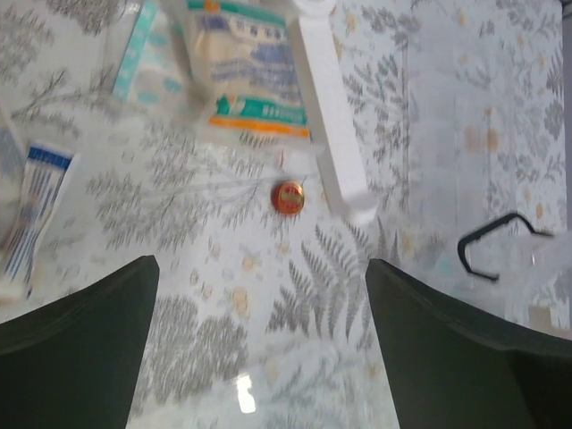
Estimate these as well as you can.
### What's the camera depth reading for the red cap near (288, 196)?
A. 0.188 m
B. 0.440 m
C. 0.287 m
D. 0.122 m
C

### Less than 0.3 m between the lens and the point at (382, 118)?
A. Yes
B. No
B

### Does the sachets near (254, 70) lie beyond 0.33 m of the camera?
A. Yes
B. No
B

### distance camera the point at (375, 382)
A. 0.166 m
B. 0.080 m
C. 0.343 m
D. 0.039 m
C

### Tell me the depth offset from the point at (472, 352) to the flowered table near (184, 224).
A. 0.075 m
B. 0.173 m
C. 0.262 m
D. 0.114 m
B

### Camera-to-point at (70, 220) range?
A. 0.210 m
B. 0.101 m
A

